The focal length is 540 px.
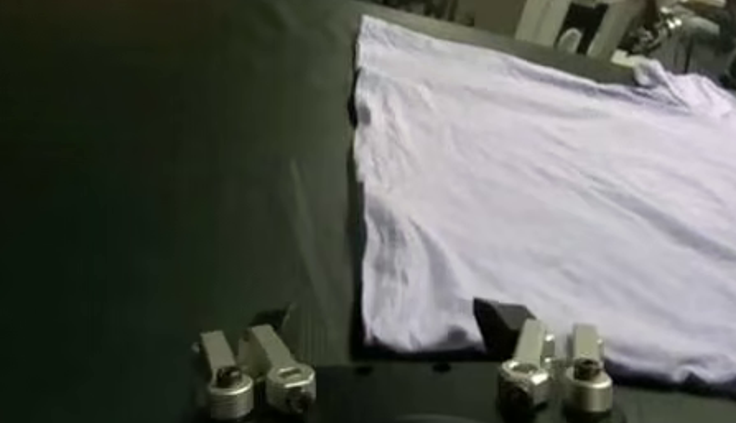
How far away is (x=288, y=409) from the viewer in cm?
15.4

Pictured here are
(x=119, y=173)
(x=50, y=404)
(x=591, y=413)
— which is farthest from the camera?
(x=119, y=173)

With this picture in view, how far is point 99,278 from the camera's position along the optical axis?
0.755 feet

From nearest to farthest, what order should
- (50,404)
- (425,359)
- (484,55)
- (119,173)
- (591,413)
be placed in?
(591,413) → (50,404) → (425,359) → (119,173) → (484,55)

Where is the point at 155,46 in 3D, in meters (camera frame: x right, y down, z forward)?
(-0.164, -0.127, 0.410)

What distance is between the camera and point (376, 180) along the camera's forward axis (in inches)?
12.87

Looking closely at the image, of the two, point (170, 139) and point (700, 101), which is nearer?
point (170, 139)

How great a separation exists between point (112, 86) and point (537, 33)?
3.958ft

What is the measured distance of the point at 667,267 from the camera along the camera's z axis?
32.5 cm

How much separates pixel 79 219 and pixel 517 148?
29.8 centimetres

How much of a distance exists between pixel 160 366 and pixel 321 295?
0.248ft

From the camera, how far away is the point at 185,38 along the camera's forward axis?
0.434 meters

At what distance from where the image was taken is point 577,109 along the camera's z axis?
50.4cm

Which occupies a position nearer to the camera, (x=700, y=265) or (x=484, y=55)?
(x=700, y=265)

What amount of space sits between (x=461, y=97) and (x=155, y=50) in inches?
9.85

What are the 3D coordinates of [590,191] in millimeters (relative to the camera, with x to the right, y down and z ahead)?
(157, -14, 381)

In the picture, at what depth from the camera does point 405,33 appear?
0.541 m

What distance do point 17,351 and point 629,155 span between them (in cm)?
44.1

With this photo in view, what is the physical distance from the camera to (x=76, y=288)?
22.3 cm

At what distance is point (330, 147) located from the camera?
356 millimetres

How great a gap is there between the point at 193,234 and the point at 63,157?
89 millimetres

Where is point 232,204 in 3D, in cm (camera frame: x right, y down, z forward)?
(-7.2, -0.4, 28.8)

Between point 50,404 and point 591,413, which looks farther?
point 50,404
